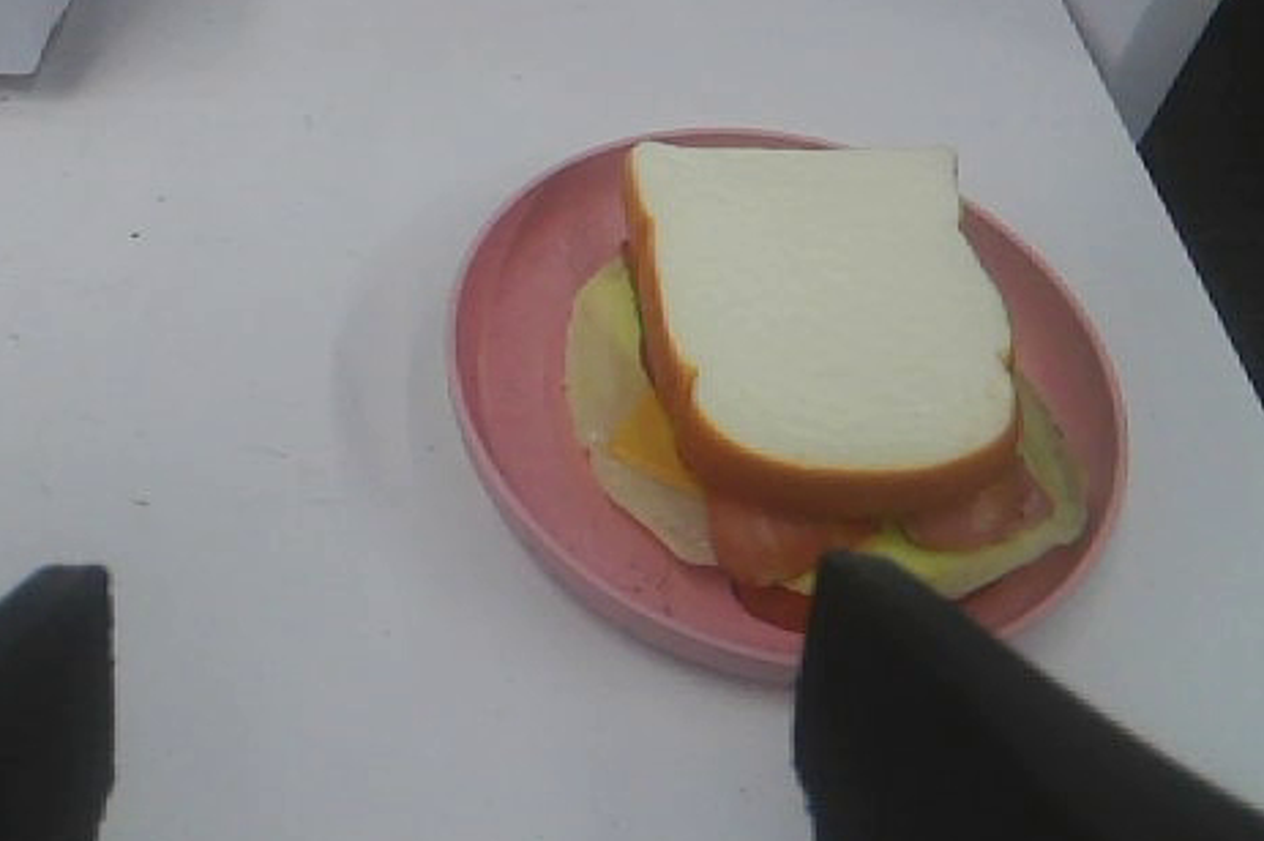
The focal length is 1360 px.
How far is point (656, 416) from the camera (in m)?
0.40
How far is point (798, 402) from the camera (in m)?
0.38
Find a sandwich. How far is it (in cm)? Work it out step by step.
Location: (798, 389)
Opposite edges: (565, 379), (1015, 361)
Apparent span = sqrt((1015 - 565)**2 + (379 - 361)**2) = 450 px
True span ~ 13.1 cm
Depth = focal length * true span / apparent span = 1360 * 13.1 / 450 = 39.6 cm
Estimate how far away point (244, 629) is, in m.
0.39
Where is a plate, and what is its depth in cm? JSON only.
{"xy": [550, 238], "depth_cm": 47.0}
